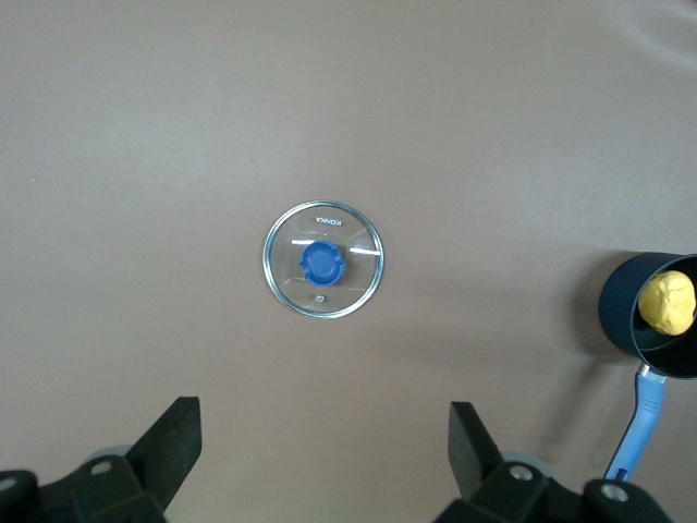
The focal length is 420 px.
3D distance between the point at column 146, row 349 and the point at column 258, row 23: 493mm.
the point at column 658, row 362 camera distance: 607mm.
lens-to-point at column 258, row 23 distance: 575mm.
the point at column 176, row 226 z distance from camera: 605mm.
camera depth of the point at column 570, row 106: 599mm.
